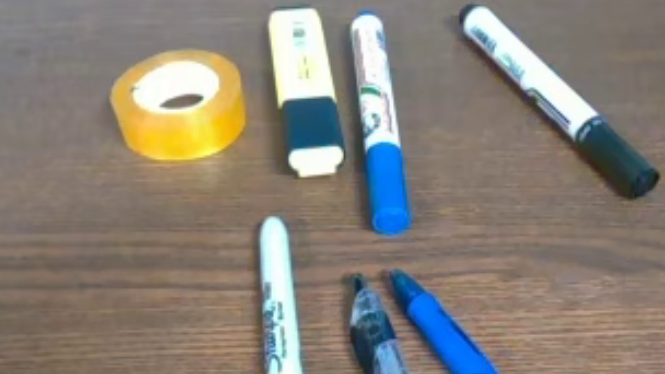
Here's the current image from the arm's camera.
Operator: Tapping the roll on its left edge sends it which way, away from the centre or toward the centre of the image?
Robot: Toward the centre.
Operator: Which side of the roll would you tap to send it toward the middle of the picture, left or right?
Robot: Left.
